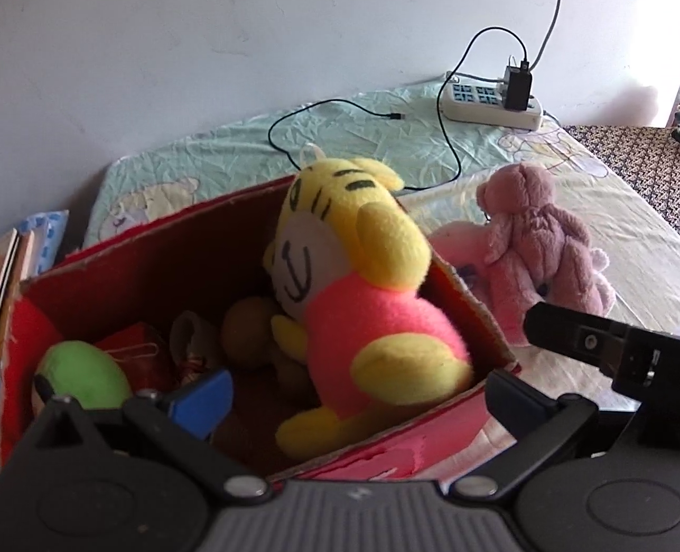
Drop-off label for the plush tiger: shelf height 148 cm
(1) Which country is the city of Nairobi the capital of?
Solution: Nairobi is the capital of Kenya.
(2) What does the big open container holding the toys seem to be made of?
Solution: It seems to be made of cardboard.
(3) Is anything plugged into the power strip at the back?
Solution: Yes, a black adapter is plugged into it.
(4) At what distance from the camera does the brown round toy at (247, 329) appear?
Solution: 11 inches
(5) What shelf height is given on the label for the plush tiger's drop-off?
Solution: 148 cm
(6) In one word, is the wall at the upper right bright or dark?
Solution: Bright
